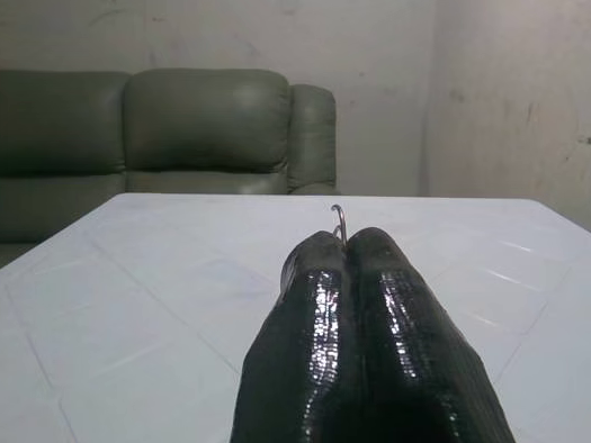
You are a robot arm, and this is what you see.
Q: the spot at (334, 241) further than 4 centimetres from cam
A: yes
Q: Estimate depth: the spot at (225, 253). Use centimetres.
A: 55.0 centimetres
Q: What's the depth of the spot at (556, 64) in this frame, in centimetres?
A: 89.8 centimetres
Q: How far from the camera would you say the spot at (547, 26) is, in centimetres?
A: 92.7 centimetres
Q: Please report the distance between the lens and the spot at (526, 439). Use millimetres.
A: 268 millimetres
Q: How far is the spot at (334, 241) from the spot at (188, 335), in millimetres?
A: 310 millimetres
